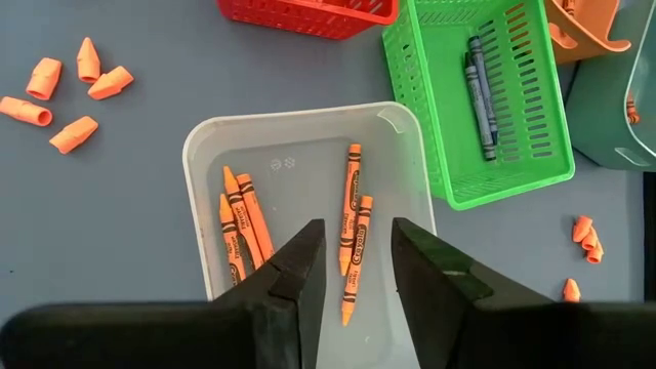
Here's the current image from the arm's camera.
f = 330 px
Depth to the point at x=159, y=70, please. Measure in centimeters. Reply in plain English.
The scene depth at the point at x=159, y=70 is 20.8 cm.

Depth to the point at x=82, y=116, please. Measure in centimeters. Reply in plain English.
The scene depth at the point at x=82, y=116 is 19.4 cm.

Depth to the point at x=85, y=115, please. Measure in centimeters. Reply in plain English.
The scene depth at the point at x=85, y=115 is 19.5 cm.

